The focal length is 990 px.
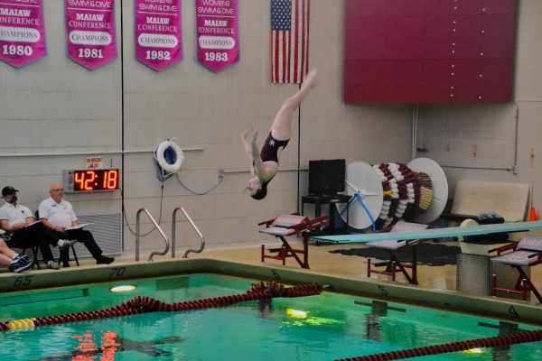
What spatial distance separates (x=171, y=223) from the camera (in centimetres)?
1490

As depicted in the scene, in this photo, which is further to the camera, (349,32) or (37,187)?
(349,32)

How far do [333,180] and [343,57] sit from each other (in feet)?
6.92

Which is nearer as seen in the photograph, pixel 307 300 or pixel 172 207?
pixel 307 300

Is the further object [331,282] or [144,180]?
[144,180]

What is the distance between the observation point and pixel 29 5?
43.6ft

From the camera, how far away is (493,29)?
15750mm

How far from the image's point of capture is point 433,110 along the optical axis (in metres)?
17.2

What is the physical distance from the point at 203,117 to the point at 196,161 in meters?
0.67

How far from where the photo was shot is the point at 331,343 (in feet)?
31.9

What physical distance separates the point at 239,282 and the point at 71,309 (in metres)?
2.38

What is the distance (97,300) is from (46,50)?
3855 mm

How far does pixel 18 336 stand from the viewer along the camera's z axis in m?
9.85

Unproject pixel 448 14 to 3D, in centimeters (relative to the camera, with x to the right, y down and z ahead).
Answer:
(286, -268, 1591)

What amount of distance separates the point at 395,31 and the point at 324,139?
2.12 metres

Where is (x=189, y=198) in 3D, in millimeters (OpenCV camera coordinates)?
(-1249, 269, 15062)

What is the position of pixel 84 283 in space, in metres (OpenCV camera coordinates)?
(-2.31, 1.28, 12.20)

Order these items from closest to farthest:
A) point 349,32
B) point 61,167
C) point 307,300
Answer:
point 307,300, point 61,167, point 349,32

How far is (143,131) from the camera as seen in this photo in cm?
1454

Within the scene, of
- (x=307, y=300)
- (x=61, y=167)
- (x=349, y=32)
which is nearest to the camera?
(x=307, y=300)

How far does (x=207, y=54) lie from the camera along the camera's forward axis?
15039mm

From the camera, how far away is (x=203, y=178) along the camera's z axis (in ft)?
49.9

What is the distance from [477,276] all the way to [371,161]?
20.3 feet
